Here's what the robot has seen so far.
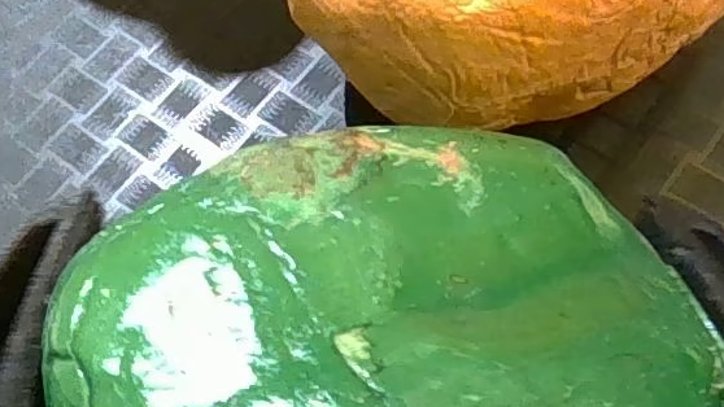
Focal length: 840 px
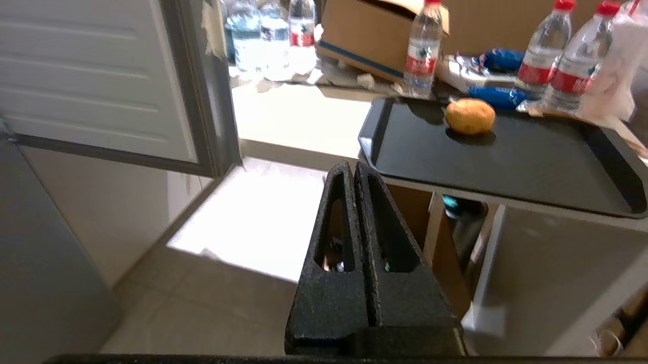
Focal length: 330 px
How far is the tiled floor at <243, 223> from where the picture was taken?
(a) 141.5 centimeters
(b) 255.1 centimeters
a
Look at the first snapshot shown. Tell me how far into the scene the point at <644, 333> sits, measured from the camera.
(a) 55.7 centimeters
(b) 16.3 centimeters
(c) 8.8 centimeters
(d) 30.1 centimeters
c
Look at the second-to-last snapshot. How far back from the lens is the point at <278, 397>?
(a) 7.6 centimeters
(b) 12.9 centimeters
a
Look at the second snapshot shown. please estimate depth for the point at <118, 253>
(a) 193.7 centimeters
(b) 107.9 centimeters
b
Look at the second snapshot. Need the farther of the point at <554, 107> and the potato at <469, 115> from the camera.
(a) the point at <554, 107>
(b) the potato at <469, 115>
a
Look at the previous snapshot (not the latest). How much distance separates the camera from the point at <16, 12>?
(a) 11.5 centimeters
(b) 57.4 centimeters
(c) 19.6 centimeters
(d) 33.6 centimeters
c
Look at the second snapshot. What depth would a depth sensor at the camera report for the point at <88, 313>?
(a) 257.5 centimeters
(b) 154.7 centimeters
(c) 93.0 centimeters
c
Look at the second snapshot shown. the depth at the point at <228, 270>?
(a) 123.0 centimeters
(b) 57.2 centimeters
a
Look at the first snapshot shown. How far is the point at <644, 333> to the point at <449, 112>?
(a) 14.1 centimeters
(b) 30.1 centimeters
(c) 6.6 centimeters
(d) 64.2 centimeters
c
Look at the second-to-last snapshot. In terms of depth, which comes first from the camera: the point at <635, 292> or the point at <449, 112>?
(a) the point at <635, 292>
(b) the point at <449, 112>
a
